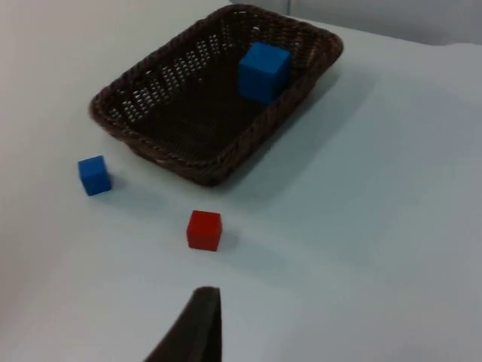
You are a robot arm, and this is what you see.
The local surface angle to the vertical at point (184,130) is 89 deg.
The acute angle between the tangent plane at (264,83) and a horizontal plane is 89 deg.
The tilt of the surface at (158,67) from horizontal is 71 deg.
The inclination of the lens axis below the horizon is 47 deg.
